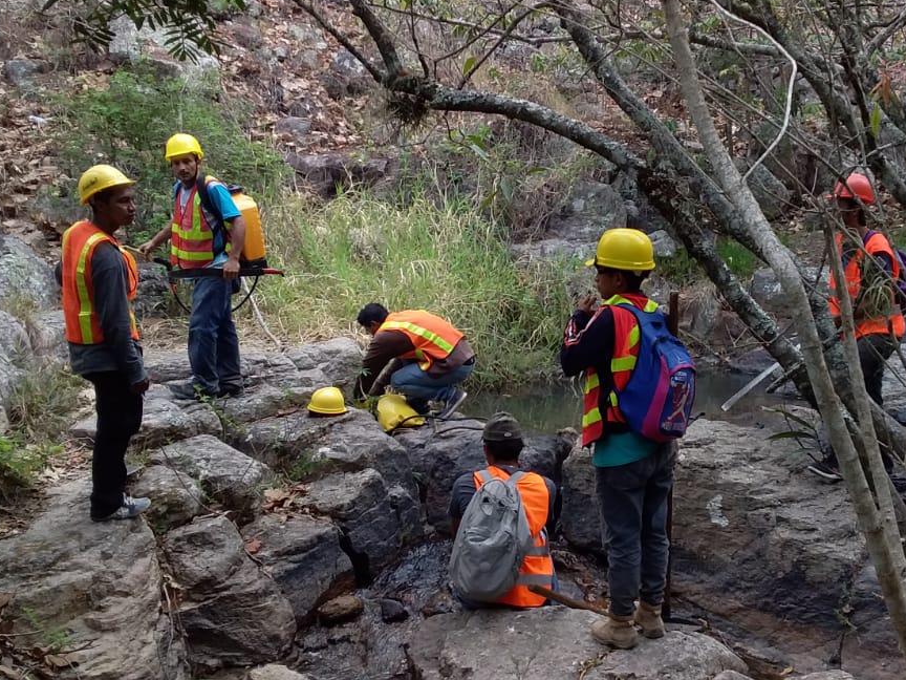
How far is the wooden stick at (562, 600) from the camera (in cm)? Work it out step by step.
Opposite edges: (527, 587), (607, 614)
Physical size: about 40.0 cm
Apparent size = sqrt((607 - 527)^2 + (614 - 587)^2) = 84 px
Focal length: about 920 px
Depth = focal length * physical size / apparent size = 920 * 40.0 / 84 = 438.1 cm
